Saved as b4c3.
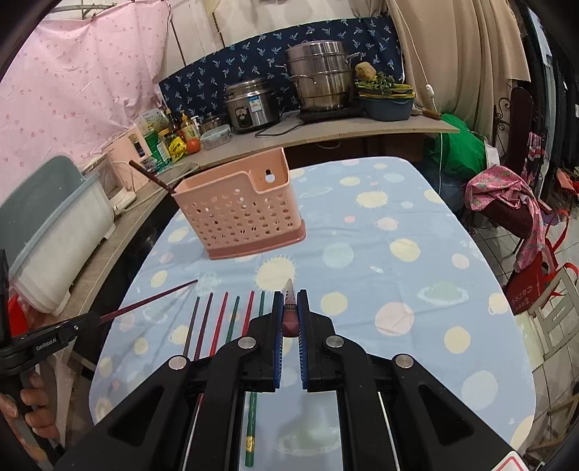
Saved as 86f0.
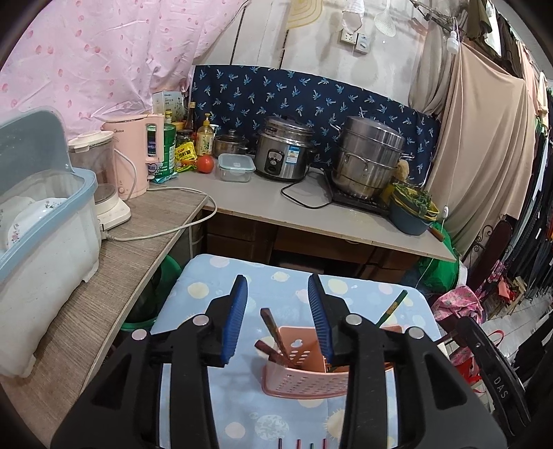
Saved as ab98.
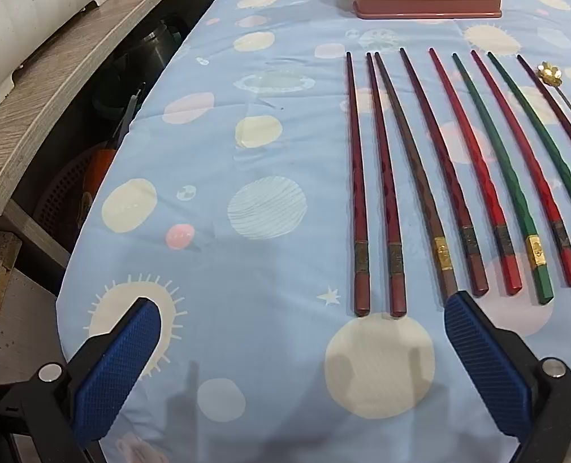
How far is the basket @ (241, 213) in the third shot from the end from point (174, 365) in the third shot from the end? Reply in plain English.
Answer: Straight-line distance, the basket @ (241, 213) in the third shot from the end to point (174, 365) in the third shot from the end: 0.292 m.
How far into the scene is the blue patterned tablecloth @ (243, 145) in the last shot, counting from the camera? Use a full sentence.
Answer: The blue patterned tablecloth @ (243, 145) in the last shot appears at a camera distance of 0.247 m.
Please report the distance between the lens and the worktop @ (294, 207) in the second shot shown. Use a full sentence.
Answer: The estimated depth of the worktop @ (294, 207) in the second shot shown from the camera is 0.756 m.
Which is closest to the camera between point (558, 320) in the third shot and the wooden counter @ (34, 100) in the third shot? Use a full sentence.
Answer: Of point (558, 320) in the third shot and the wooden counter @ (34, 100) in the third shot, the camera is closer to point (558, 320) in the third shot.
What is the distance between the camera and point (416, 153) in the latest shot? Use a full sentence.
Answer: Along the camera's viewing axis, point (416, 153) in the latest shot is 0.211 m out.
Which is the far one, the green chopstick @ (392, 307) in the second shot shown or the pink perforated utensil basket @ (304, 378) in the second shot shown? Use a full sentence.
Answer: Comparing the green chopstick @ (392, 307) in the second shot shown with the pink perforated utensil basket @ (304, 378) in the second shot shown, the object at greater depth is the green chopstick.
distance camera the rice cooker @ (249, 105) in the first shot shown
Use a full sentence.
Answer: Seen from the camera, the rice cooker @ (249, 105) in the first shot shown lies at a depth of 0.883 m.
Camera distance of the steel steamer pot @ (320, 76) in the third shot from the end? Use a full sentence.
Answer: The depth of the steel steamer pot @ (320, 76) in the third shot from the end is 0.713 m.
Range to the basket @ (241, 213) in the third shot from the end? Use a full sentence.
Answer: Along the camera's viewing axis, the basket @ (241, 213) in the third shot from the end is 0.338 m out.
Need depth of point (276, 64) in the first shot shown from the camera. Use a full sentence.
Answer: Point (276, 64) in the first shot shown appears at a camera distance of 0.946 m.
